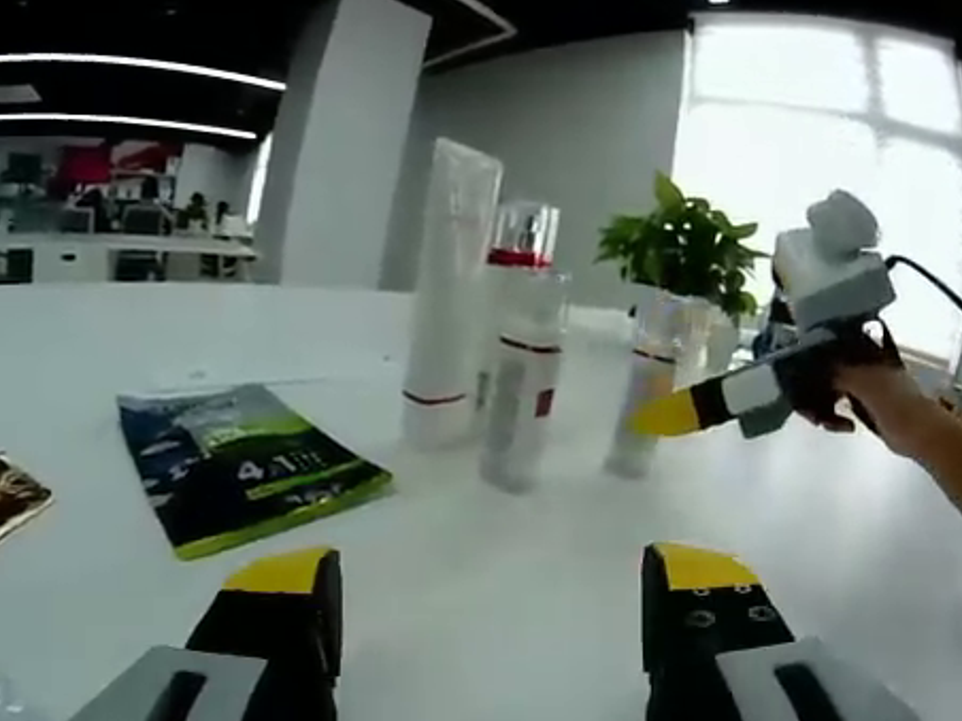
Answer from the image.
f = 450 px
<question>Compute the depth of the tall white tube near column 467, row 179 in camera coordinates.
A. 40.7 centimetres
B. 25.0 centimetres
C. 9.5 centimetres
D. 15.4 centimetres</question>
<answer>B</answer>
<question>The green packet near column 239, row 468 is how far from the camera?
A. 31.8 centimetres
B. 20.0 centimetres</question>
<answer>B</answer>
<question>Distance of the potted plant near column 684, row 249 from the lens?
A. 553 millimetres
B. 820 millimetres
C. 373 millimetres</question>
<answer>B</answer>
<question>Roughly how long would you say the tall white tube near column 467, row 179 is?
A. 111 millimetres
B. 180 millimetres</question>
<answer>B</answer>
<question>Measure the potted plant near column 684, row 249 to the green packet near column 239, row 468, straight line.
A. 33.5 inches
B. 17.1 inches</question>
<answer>A</answer>
